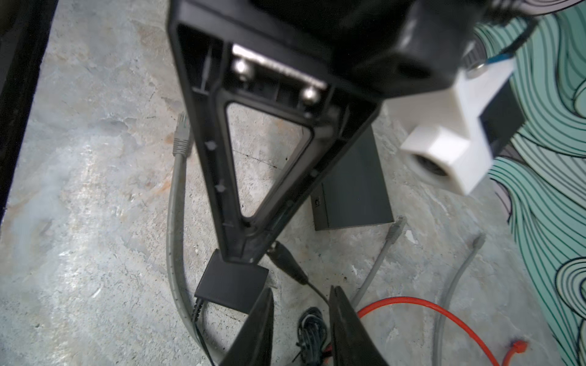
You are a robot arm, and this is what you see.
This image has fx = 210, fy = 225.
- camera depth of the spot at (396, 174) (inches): 13
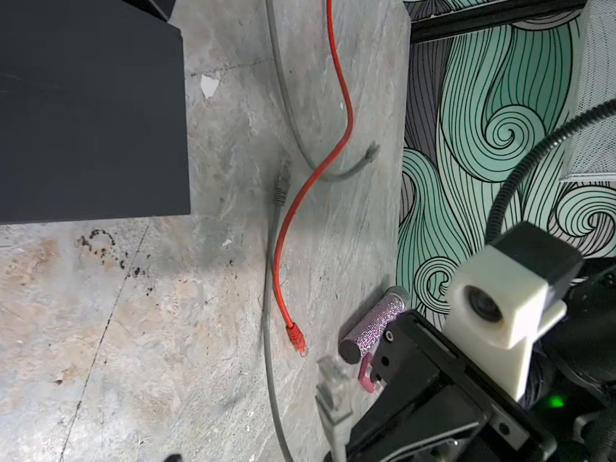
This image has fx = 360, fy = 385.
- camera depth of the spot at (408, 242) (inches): 32
